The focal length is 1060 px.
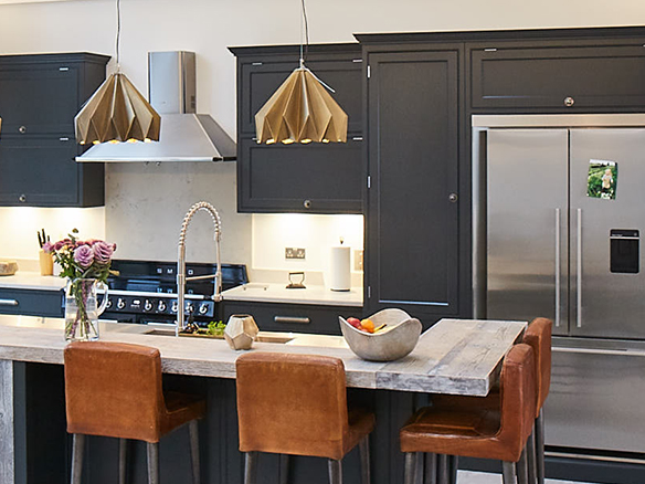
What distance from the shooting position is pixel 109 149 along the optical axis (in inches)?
285

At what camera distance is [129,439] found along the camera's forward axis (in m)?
4.22

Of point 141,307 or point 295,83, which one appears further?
point 141,307

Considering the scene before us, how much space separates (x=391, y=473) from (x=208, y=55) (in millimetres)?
3998

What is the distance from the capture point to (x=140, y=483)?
4438 mm

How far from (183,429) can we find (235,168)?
318 cm

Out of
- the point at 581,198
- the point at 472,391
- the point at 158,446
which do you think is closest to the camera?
the point at 472,391

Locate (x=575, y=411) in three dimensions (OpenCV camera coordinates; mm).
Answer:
(1397, 936, 5854)

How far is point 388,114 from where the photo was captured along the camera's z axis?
616 centimetres

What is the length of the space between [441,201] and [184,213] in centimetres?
212

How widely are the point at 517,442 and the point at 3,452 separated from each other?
2072 millimetres

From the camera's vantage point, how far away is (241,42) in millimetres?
7240

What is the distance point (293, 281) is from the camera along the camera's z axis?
6.96m

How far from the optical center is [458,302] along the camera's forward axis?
5.98 m

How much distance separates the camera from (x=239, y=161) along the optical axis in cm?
692

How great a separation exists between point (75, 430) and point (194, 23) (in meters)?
4.01

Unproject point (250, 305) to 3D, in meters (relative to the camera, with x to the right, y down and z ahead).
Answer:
(-0.45, 0.40, 6.58)

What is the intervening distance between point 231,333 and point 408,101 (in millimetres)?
2375

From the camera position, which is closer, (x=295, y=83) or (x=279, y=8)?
(x=295, y=83)

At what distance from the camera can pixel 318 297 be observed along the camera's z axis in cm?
646

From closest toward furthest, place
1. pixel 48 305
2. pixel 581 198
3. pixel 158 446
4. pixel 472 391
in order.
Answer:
pixel 472 391 → pixel 158 446 → pixel 581 198 → pixel 48 305

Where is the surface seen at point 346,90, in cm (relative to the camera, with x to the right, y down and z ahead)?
(15, -94, 664)

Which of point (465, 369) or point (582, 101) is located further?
point (582, 101)
